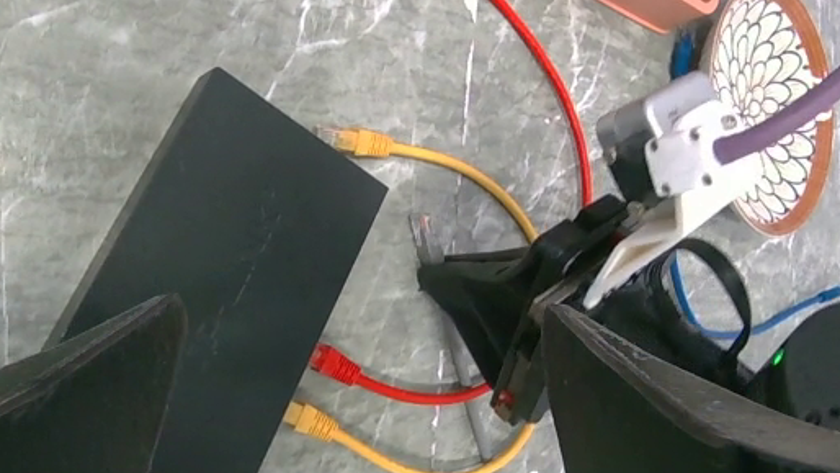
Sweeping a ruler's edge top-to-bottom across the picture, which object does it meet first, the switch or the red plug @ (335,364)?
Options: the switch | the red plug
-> the switch
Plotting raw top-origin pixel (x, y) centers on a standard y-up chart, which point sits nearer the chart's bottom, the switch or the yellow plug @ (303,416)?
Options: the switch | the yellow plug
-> the switch
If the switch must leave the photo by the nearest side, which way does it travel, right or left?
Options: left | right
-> left
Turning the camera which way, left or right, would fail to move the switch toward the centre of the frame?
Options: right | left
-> right
